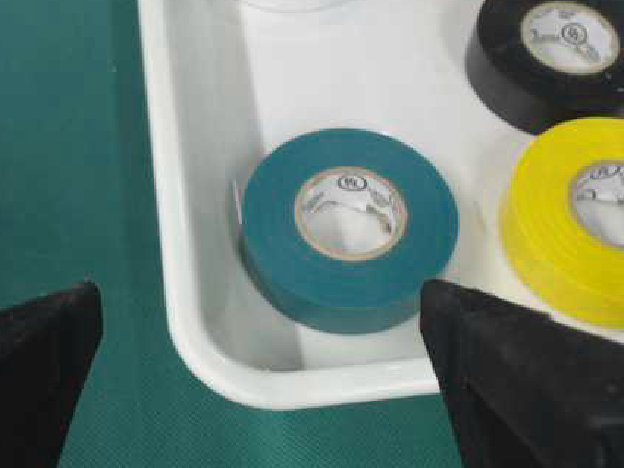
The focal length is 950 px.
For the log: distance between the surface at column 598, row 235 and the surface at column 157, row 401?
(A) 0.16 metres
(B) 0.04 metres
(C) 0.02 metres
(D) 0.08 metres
A
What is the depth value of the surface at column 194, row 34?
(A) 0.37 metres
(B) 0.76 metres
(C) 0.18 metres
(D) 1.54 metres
A
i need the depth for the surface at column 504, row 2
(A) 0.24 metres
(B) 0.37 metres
B
